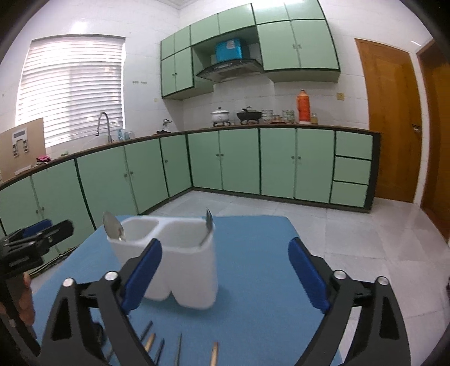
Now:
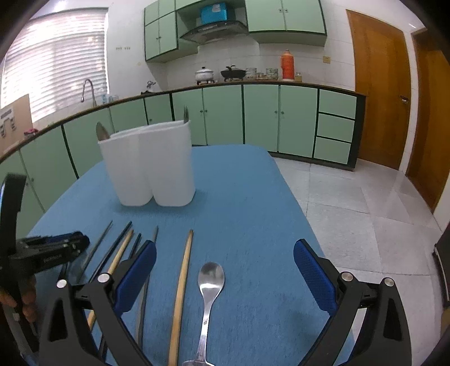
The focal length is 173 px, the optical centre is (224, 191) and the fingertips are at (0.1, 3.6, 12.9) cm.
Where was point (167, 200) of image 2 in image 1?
[189, 300]
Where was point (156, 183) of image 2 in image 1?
[177, 284]
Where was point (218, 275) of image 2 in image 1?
out of view
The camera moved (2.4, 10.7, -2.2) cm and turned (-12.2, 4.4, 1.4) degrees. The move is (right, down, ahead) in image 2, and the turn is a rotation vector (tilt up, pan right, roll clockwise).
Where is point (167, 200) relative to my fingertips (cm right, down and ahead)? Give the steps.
Match in image 1: (189, 300)
Lens distortion: too large to triangulate
Estimated depth ~ 25.9 cm
Right of the camera ~ -8.9 cm
Down from the camera ~ 1.3 cm
From the fingertips = (right, down, depth) - fingertips = (-8.9, 1.3, 25.9) - (0.1, 3.6, 12.9) = (-9.0, -2.3, 13.0) cm
Between the fingers? no
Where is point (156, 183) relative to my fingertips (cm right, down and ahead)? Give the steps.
Match in image 1: (177, 284)
Lens distortion: too large to triangulate
Estimated depth ~ 24.4 cm
Right of the camera ~ -10.1 cm
Down from the camera ~ -1.3 cm
From the fingertips = (right, down, depth) - fingertips = (-10.1, -1.3, 24.4) - (0.1, 3.6, 12.9) = (-10.2, -4.9, 11.5) cm
Between the fingers? no
